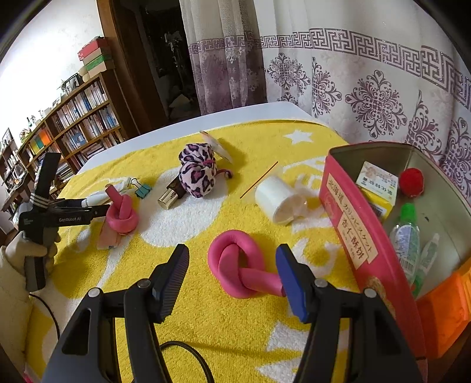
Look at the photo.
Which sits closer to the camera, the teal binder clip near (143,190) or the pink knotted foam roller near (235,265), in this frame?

The pink knotted foam roller

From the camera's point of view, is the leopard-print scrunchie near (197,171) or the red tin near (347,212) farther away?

The leopard-print scrunchie

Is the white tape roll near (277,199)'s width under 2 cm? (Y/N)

N

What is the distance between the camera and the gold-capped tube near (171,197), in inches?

9.0 in

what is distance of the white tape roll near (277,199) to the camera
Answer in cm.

16.1 cm

